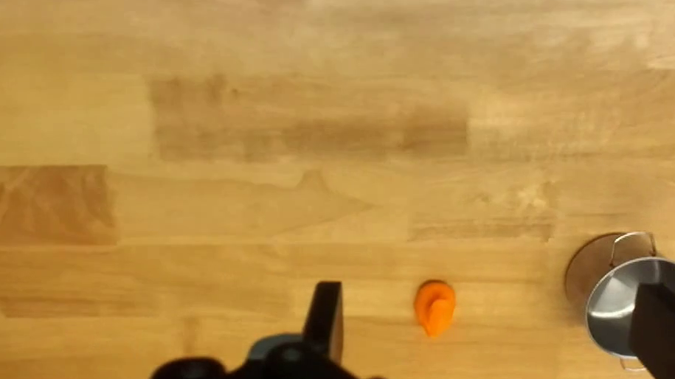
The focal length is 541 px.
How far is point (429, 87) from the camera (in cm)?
45.5
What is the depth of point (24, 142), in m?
0.480
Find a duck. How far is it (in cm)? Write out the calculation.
Pixel: (435, 309)
Opposite edges: (434, 279), (434, 337)
Apparent span = 337 - 279 = 58 px
Physical span ≈ 5.4 cm
Depth = focal length * physical span / apparent span = 541 * 5.4 / 58 = 50.4 cm
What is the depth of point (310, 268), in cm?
51.8
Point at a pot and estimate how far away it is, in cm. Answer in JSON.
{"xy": [608, 301], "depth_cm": 51.8}
